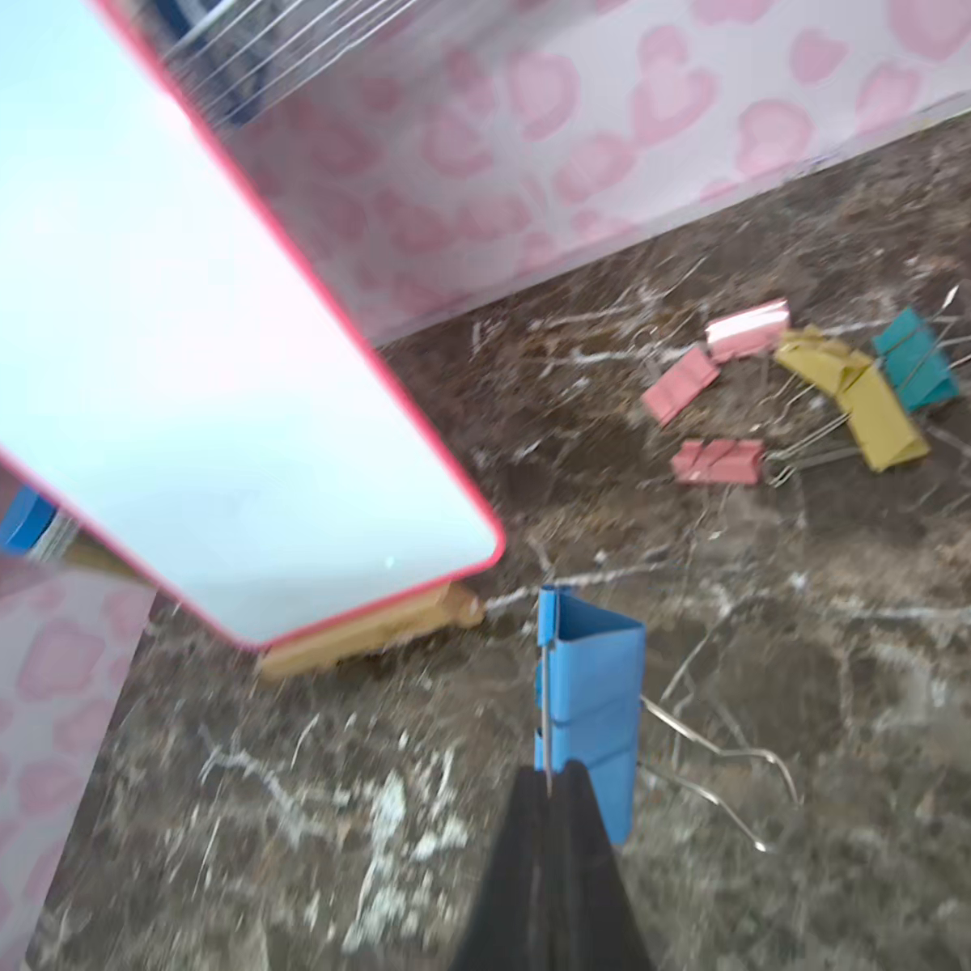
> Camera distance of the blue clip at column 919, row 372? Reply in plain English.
The camera sees the blue clip at column 919, row 372 at a depth of 11.8 inches.
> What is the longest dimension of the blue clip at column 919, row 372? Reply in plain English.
Along its longest axis, the blue clip at column 919, row 372 measures 2.0 inches.
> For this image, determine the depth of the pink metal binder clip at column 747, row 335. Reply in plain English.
The pink metal binder clip at column 747, row 335 lies at roughly 14.5 inches from the camera.
